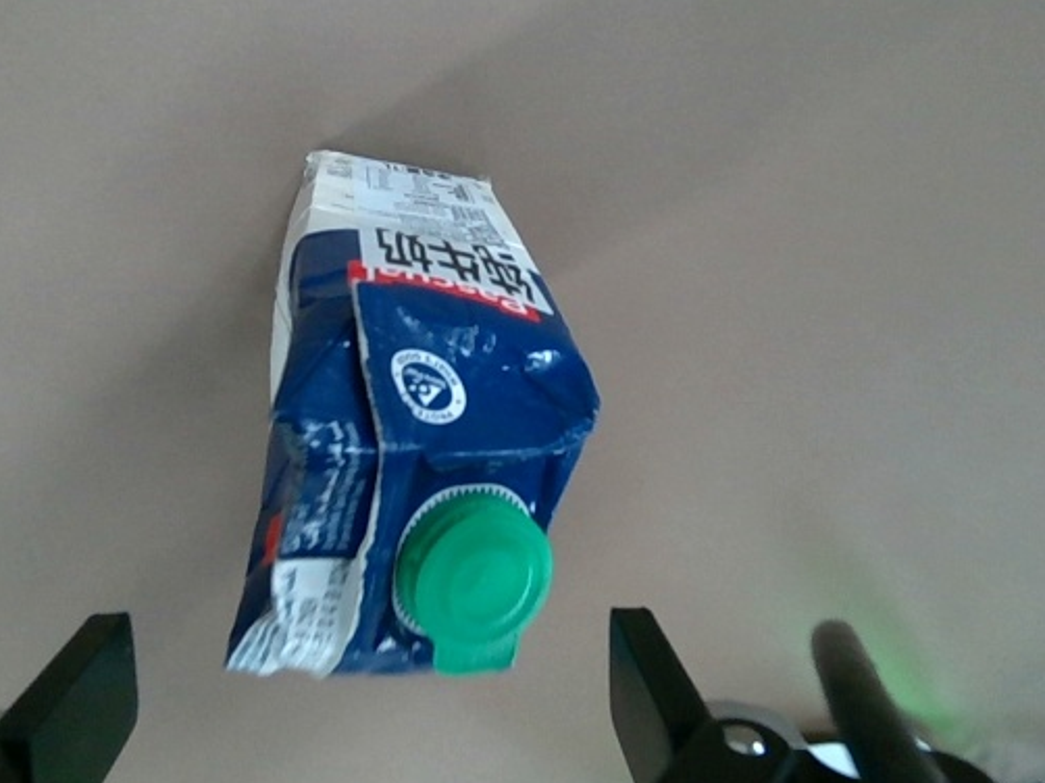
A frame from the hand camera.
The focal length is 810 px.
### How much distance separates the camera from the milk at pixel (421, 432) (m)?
0.154

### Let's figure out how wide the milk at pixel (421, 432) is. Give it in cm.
6.5

